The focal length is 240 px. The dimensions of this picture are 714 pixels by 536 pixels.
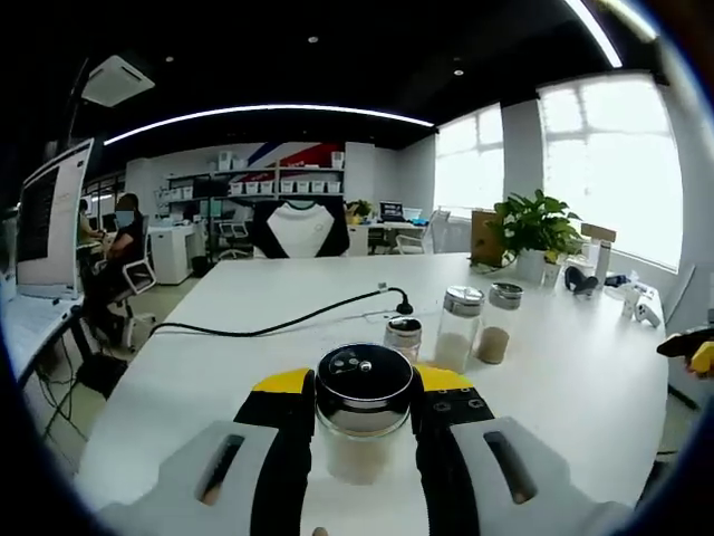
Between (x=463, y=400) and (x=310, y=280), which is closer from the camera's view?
(x=463, y=400)

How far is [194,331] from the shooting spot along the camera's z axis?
0.350 meters

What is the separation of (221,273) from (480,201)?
10.908 feet

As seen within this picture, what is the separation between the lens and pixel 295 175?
181.06 inches

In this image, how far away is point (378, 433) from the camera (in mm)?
87

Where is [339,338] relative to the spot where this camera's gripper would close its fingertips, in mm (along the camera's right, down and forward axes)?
(-40, 76, 269)

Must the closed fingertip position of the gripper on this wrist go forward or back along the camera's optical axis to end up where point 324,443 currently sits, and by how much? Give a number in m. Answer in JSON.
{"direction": "forward", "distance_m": 0.061}

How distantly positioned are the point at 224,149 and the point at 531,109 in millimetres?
5577

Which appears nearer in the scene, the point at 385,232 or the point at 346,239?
the point at 346,239

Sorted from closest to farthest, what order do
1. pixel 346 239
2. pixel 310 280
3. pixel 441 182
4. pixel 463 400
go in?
pixel 463 400 → pixel 310 280 → pixel 346 239 → pixel 441 182

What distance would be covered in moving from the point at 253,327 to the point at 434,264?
78.9cm

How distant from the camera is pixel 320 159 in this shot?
472.0cm

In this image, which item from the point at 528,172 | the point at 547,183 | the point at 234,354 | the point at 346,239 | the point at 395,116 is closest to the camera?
the point at 234,354

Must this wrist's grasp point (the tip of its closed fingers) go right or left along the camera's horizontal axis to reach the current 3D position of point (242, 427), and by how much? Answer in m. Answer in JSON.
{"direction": "left", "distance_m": 0.035}

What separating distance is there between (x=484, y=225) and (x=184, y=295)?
2.916 metres

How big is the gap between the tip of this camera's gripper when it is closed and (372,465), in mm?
142

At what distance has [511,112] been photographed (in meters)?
2.085

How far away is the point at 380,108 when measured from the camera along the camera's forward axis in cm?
352.1

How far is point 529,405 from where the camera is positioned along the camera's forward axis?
212 mm

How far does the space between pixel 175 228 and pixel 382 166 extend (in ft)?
14.363

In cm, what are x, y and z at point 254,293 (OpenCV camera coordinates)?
(-28.7, 7.1, 56.8)

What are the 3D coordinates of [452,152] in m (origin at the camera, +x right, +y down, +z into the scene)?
(1.509, -1.945, 3.503)

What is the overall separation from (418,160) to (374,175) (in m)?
1.094

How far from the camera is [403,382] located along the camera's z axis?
0.297ft

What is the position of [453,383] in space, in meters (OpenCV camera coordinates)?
(0.036, 0.048, 0.082)

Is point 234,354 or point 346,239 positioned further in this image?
point 346,239

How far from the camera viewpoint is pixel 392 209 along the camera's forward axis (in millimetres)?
3324
